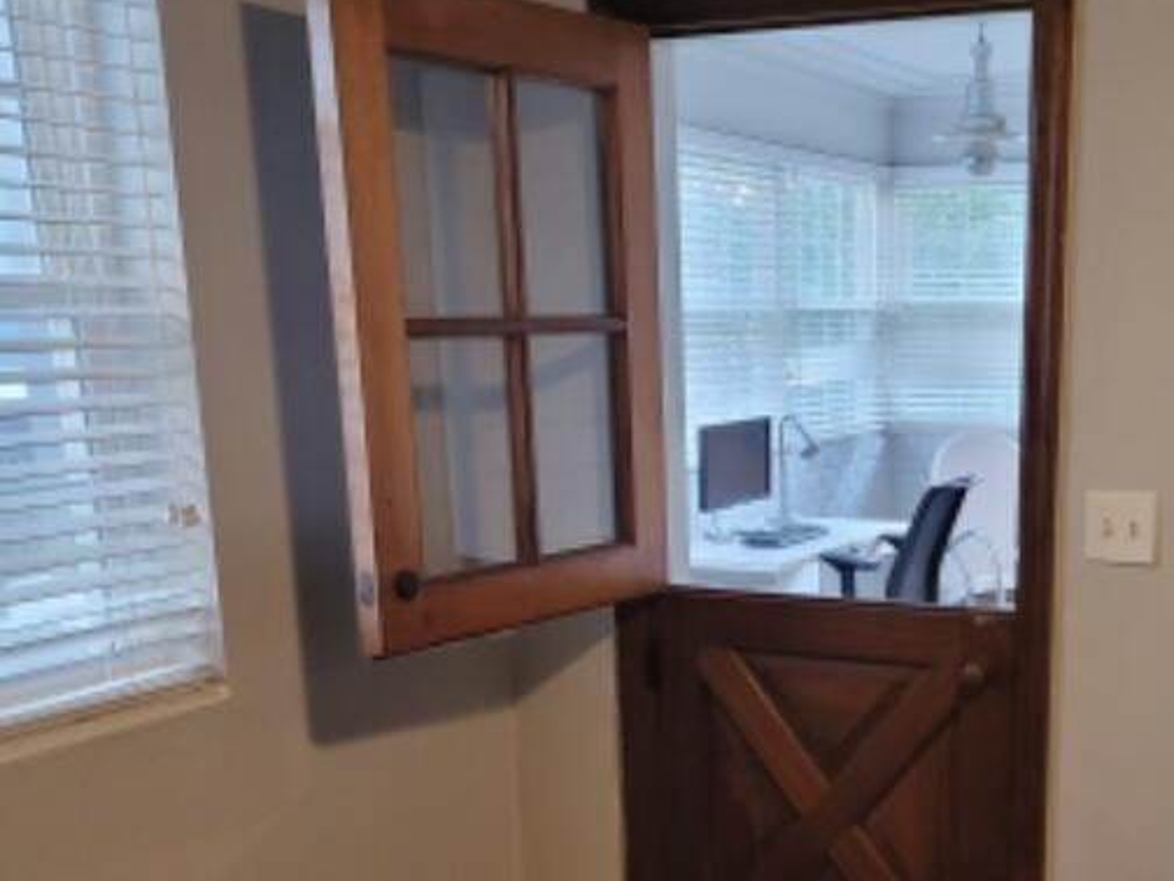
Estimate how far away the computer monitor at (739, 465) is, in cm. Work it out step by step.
Edges: (733, 420), (733, 507)
Real span ~ 28.3 cm
Span in pixels = 507 - 420 = 87 px
Focal length ~ 1330 px
Depth = focal length * real span / span in pixels = 1330 * 28.3 / 87 = 432.6 cm
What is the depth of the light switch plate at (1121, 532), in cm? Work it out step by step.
Edges: (1121, 490), (1121, 565)
Real span ~ 12.4 cm
Span in pixels = 565 - 490 = 75 px
Depth = focal length * real span / span in pixels = 1330 * 12.4 / 75 = 219.9 cm
